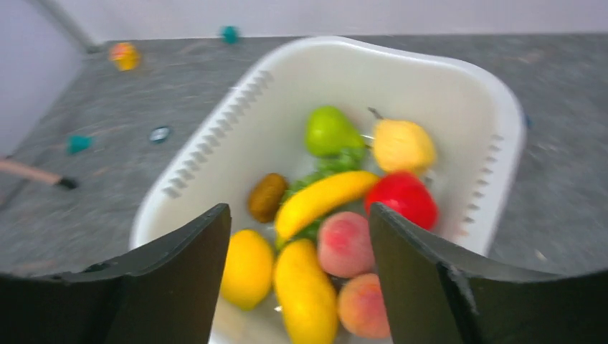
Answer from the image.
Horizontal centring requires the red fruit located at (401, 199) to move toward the left.
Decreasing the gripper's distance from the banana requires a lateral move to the right.
